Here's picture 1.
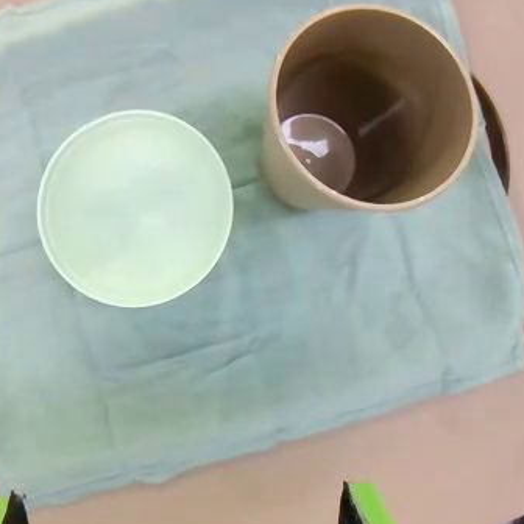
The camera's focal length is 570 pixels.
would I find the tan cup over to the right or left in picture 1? Right.
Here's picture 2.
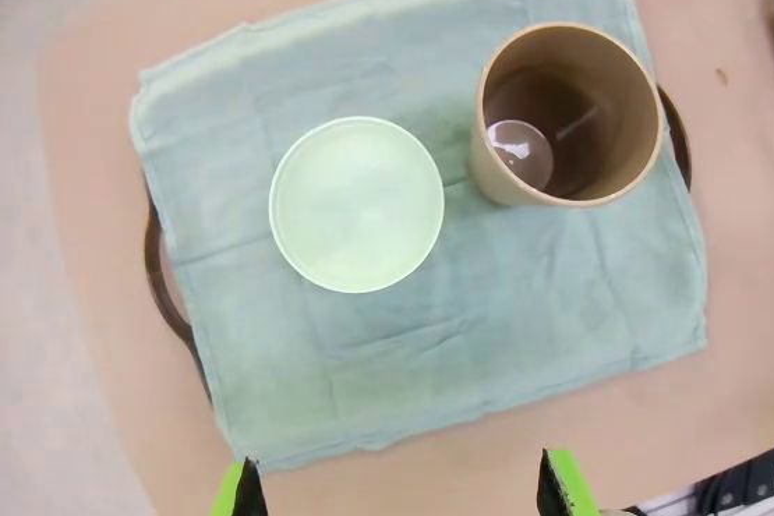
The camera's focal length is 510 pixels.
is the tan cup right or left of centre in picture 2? Right.
